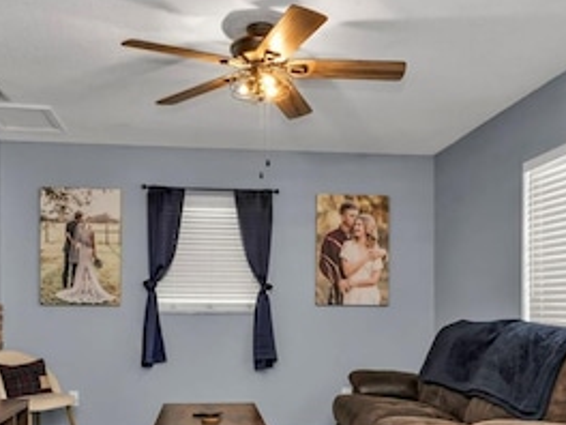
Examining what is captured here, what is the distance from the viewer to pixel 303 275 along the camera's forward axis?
5.25m

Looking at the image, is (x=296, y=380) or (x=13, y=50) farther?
(x=296, y=380)

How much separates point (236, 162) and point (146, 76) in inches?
66.9

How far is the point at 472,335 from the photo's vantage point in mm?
3933

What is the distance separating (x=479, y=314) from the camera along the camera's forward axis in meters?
4.58

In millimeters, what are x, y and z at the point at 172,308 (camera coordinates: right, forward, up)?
(-945, 5021, -829)

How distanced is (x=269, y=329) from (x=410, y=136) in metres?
1.95

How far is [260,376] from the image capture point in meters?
5.04

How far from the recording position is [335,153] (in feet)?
17.9

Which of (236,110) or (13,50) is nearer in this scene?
(13,50)

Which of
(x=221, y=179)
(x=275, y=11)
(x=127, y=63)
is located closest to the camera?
(x=275, y=11)

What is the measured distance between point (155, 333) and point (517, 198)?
2.96m

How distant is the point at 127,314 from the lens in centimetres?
496

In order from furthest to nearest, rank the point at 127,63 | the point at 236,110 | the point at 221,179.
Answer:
the point at 221,179 → the point at 236,110 → the point at 127,63

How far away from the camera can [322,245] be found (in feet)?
17.4

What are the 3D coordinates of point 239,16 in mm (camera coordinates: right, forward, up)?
(-209, 2952, 879)

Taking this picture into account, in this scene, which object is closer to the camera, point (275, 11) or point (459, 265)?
point (275, 11)

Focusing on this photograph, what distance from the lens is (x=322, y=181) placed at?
5.39m

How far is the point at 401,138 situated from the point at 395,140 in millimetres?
73

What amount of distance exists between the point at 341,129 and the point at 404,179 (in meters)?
1.04

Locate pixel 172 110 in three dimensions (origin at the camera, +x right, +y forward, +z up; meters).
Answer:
(-0.77, 4.31, 0.68)

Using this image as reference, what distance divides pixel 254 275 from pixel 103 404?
1671mm

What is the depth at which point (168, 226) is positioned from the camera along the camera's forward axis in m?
5.05
